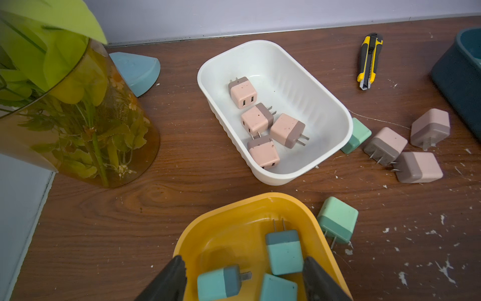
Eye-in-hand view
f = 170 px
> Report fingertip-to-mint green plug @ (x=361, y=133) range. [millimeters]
I estimate 285 millimeters.
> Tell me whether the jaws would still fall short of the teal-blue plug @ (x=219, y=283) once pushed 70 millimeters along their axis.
No
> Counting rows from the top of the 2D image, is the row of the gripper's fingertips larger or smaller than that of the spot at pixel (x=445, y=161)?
The row number is larger for the gripper's fingertips.
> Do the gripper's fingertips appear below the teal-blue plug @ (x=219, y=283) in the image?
No.
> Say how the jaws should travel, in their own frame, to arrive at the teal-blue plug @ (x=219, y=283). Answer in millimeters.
The gripper should go 23 millimeters left, 99 millimeters down and 44 millimeters forward.
